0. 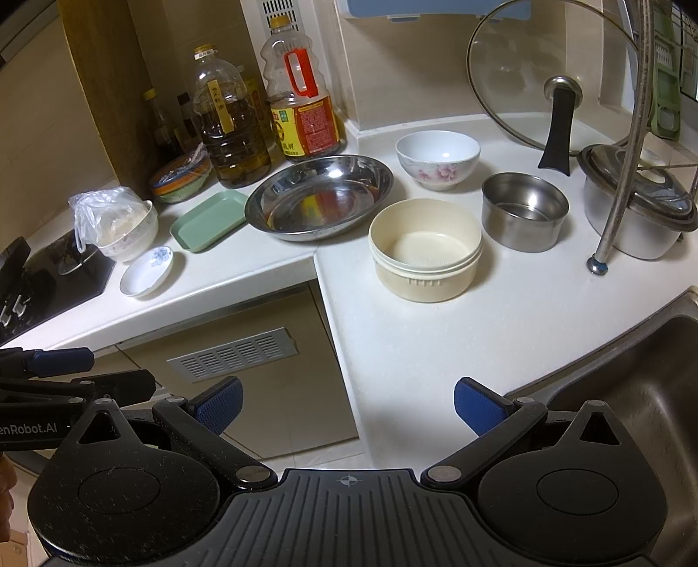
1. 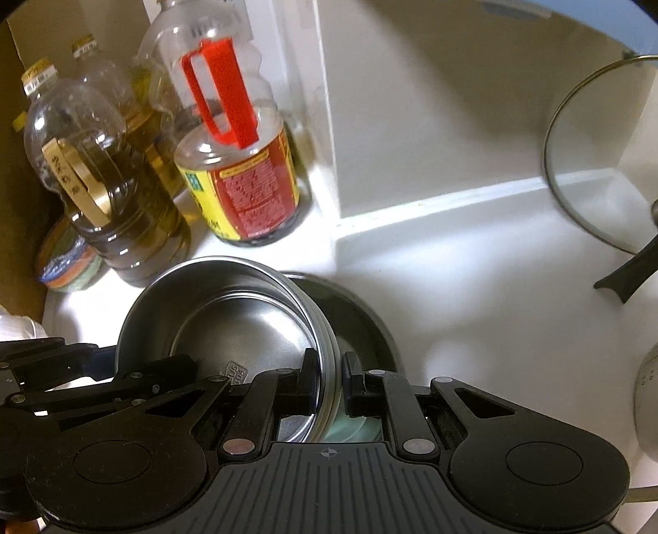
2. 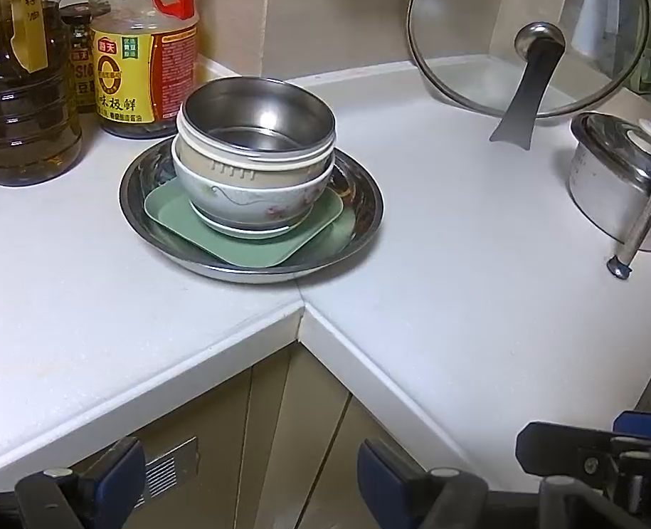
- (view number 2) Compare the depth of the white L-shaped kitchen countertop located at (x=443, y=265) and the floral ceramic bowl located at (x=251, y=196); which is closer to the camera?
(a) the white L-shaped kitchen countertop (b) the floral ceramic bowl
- b
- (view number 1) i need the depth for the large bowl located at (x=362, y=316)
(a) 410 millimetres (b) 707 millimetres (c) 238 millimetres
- c
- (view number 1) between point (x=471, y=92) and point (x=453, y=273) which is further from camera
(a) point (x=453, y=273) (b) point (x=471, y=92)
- a
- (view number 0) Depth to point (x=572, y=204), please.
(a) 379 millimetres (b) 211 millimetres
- a
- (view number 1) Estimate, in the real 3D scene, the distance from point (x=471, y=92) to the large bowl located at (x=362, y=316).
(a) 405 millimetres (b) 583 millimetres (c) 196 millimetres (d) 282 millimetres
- c
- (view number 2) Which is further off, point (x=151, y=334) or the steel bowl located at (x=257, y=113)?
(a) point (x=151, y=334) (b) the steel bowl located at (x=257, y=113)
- b
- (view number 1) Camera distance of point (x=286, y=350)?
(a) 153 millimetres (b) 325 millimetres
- a
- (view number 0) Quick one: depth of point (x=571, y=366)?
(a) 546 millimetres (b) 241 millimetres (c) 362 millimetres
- b
